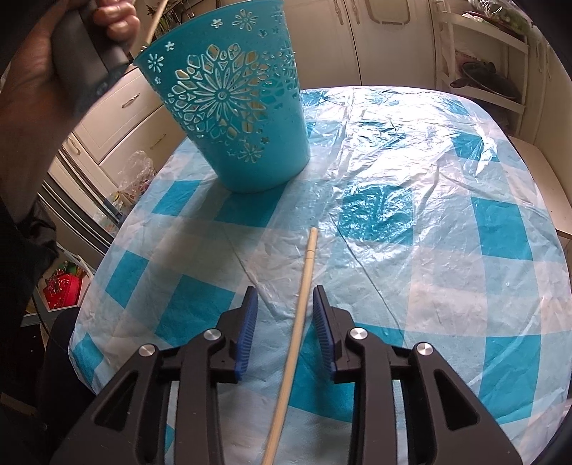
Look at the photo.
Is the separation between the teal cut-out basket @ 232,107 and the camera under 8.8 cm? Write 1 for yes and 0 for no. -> 0
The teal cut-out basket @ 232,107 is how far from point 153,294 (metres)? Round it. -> The real-world distance between point 153,294 and the teal cut-out basket @ 232,107 is approximately 0.17 m.
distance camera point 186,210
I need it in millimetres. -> In this image, the depth of point 186,210 is roughly 221 mm.
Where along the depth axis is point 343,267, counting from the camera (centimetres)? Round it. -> The distance from the camera to point 343,267 is 14 cm.
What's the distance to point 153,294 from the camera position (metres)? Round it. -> The estimated depth of point 153,294 from the camera is 0.17 m.
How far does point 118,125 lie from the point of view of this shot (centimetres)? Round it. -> The range from the camera to point 118,125 is 83 cm.
